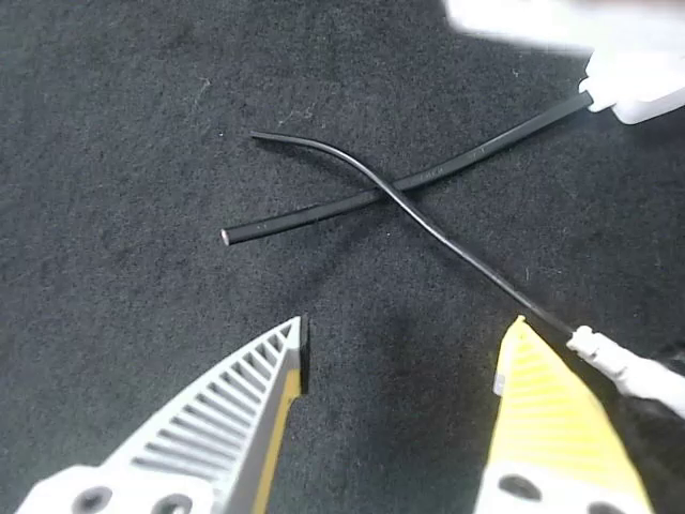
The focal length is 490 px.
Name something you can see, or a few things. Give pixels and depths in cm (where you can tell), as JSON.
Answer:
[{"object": "thin cord", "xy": [482, 266]}, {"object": "black tabletop", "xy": [128, 129], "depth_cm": 19.0}, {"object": "thick cord", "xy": [310, 215]}]

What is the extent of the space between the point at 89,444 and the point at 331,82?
0.151m

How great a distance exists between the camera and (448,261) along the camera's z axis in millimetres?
160

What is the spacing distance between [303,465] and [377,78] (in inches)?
5.33

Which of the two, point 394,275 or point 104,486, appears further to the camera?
point 394,275

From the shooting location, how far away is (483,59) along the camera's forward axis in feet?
0.581

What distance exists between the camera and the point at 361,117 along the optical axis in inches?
6.99

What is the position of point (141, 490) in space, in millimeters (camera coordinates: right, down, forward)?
(-28, 35, 71)

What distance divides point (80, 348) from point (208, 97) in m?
0.102

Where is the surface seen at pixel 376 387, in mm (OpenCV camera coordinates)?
(14, 42, 153)

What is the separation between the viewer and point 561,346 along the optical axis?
0.488 feet

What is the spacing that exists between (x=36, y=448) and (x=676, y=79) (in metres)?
0.235

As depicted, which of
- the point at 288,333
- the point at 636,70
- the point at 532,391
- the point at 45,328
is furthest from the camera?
the point at 45,328

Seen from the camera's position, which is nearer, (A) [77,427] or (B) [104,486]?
(B) [104,486]

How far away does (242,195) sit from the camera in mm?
176

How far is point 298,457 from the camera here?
150 millimetres

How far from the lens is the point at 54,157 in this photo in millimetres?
191

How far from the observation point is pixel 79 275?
0.176 meters
